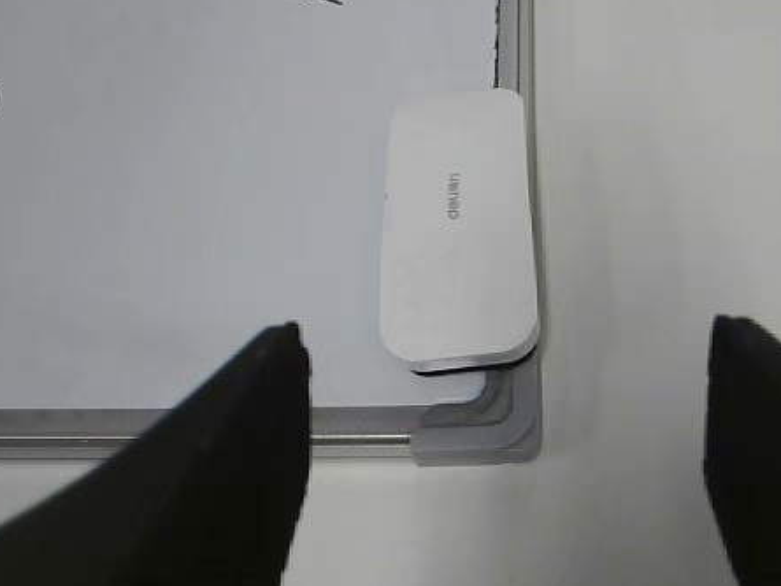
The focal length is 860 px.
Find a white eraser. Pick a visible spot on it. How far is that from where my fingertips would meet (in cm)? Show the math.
Where the fingertips would meet: at (504, 380), depth ≈ 12.1 cm
White eraser: at (457, 253), depth ≈ 33.0 cm
Forward = object depth − fingertip depth = 33.0 − 12.1 = 20.9 cm
Right of the fingertips ≈ -2.0 cm
Down from the fingertips ≈ -0.5 cm
Distance = √(forward² + right² + down²) = √(20.9² + (-2.0)² + (-0.5)²) = 21.0 cm
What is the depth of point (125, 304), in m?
0.37
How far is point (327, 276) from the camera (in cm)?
36.7
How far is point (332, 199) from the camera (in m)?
0.39
